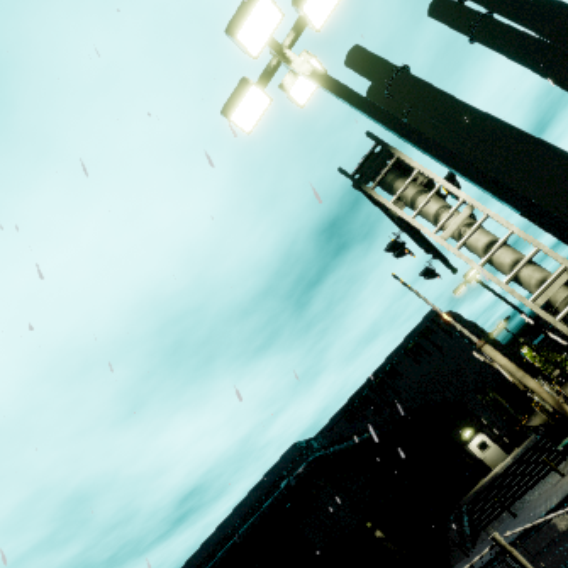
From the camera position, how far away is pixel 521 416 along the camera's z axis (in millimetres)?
55613

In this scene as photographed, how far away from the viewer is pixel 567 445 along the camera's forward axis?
92.3 ft

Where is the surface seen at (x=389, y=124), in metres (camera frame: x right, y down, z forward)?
(1.33, -2.09, 7.98)

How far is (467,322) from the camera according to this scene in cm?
7069

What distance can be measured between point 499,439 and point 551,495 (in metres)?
16.3

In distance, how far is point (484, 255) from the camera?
396 inches

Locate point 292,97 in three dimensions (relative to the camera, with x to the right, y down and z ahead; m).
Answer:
(0.05, -3.04, 9.61)

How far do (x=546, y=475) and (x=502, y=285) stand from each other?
28021 mm

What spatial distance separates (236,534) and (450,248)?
2903 cm

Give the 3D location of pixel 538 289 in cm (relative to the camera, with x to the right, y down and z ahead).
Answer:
(402, 16, 964)

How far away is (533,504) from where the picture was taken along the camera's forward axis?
92.1 feet

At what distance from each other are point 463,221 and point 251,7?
5.01 metres

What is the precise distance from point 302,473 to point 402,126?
89.9 ft

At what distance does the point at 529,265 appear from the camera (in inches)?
383

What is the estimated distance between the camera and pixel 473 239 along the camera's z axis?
10115 millimetres

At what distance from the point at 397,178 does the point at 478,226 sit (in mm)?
1782

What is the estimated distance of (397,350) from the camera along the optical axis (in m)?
61.1

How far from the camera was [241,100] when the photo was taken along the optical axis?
8702 mm
